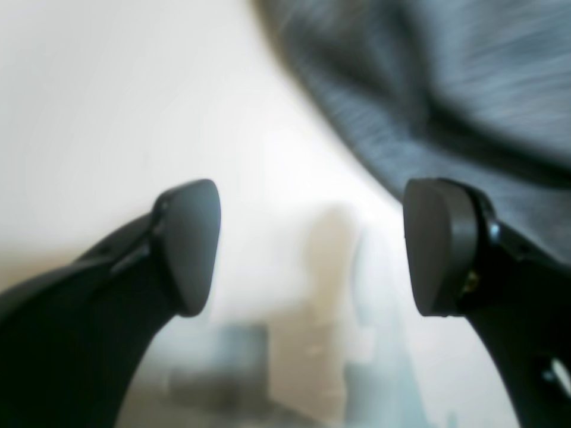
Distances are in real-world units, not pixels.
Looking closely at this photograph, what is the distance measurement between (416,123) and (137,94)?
14.2 centimetres

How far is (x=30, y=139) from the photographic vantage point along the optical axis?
0.16 m

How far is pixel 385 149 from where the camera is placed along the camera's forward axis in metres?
0.16

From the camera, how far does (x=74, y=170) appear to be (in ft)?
0.54

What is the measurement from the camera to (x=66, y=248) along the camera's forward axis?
16.0 centimetres

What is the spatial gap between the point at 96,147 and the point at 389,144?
14.4 cm

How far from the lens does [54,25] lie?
0.544 feet

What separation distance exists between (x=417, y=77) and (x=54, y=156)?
0.585ft

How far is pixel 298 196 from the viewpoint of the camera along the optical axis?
0.17 metres

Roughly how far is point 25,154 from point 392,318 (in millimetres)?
191

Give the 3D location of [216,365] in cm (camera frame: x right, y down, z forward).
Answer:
(-3.3, 7.3, 16.0)

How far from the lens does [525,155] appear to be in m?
0.15

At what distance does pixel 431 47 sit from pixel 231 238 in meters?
0.14

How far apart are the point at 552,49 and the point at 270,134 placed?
153mm

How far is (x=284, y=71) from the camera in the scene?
0.17 m

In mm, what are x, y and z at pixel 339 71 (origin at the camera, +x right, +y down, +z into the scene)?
(28, -73, 164)

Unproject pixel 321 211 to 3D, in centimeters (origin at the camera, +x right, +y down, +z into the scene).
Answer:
(1.9, -0.1, 16.7)

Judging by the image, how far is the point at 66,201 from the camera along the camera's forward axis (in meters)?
0.16
